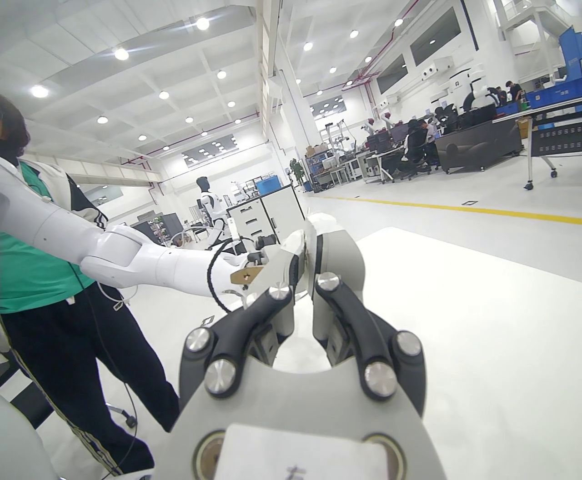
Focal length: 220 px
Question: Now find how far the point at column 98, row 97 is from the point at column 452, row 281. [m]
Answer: 5.70m

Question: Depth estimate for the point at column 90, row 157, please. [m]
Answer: 5.21m

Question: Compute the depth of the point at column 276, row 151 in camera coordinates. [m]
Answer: 6.33m

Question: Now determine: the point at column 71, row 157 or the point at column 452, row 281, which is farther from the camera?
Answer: the point at column 71, row 157

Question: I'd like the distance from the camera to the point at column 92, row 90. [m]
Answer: 3.51m

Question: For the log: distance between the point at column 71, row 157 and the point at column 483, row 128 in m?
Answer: 8.44m

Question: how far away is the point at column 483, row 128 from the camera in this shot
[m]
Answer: 3.18m

